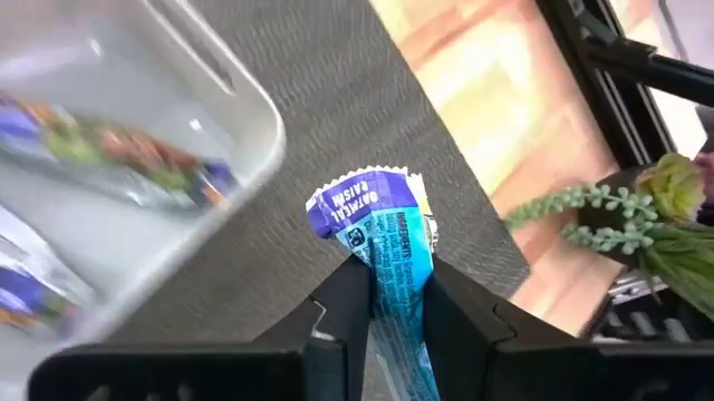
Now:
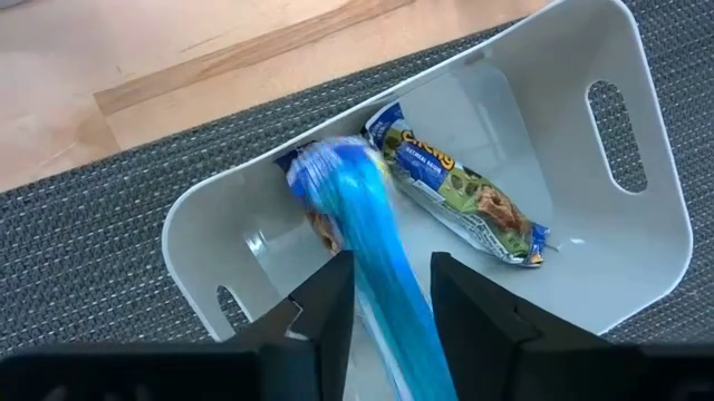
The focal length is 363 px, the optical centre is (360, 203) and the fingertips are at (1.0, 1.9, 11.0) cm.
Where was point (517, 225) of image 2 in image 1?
[163, 159]
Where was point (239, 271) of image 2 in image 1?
out of view
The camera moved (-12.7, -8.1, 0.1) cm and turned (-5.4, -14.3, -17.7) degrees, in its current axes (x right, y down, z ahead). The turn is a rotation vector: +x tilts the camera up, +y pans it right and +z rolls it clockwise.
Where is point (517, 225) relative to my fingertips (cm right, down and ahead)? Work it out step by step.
Same point in image 1: (163, 159)
Lens distortion: small
With the camera's turn undone = (163, 159) rotated by (5.4, 14.3, 17.7) degrees = (289, 89)
Shift in x = 289 − 517 = -228 px
Pixels from centre = 289 − 360 = -71 px
Depth = (focal length × move right − pixels from centre × move ahead) / shift = (363 × (-12.7) − (-71) × 0.1) / (-228) = (-4610.1 − (-7.1)) / (-228) = -4603 / (-228) = 20.2 cm
Right of the camera = (x − centre x) × depth / focal length = (517 − 360) × 20.2 / 363 = 8.7 cm
Down from the camera = (y − centre y) × depth / focal length = (225 − 203) × 20.2 / 363 = 1.2 cm
Offset = (right, down, depth) − fingertips = (8.7, 1.2, 20.2) − (1.0, 1.9, 11.0) = (7.7, -0.7, 9.2) cm
Between the fingers? no
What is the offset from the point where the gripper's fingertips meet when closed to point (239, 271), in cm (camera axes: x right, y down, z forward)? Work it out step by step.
Same point in image 1: out of view, so can't triangulate
Estimated depth ≈ 17.7 cm
Right of the camera = (x − centre x) × depth / focal length = (239 − 360) × 17.7 / 363 = -5.9 cm
Down from the camera = (y − centre y) × depth / focal length = (271 − 203) × 17.7 / 363 = 3.3 cm
Offset = (right, down, depth) − fingertips = (-5.9, 3.3, 17.7) − (1.0, 1.9, 11.0) = (-6.9, 1.4, 6.7) cm
Between the fingers? no
